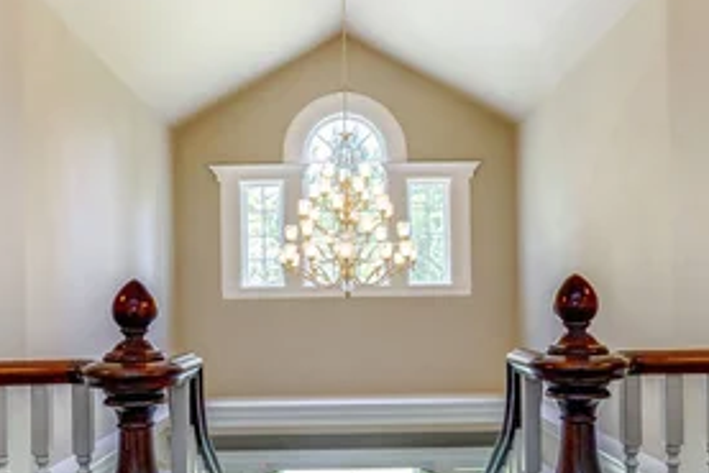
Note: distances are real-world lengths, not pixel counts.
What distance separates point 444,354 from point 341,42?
3240 millimetres

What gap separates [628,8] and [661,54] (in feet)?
1.96

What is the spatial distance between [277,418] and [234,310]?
1.18 meters

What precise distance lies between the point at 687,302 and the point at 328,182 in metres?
2.49

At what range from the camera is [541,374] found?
2.04 meters

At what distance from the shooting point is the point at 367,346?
681 centimetres

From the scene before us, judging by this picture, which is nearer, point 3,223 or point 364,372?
point 3,223

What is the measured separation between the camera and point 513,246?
693cm

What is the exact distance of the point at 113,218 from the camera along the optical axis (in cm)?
509

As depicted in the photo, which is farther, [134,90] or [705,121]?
[134,90]

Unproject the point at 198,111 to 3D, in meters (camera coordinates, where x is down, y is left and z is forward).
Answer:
(-1.20, 1.53, 6.92)

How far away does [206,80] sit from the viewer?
6.30 m

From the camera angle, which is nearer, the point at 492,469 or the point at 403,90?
the point at 492,469

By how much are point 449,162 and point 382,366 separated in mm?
2139

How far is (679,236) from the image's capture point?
341cm

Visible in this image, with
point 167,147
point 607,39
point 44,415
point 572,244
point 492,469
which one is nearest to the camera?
point 44,415

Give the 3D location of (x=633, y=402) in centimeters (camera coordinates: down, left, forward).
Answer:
(52, -86, 211)

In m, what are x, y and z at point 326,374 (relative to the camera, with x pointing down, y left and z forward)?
(1.39, 0.28, 6.76)

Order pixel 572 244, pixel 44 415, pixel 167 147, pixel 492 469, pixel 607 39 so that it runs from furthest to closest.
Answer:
pixel 167 147 → pixel 572 244 → pixel 607 39 → pixel 492 469 → pixel 44 415

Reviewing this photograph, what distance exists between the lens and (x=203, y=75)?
616 cm

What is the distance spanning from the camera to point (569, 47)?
16.3 feet

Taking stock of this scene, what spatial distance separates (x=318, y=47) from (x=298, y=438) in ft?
12.5

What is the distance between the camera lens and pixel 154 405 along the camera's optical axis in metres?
2.01
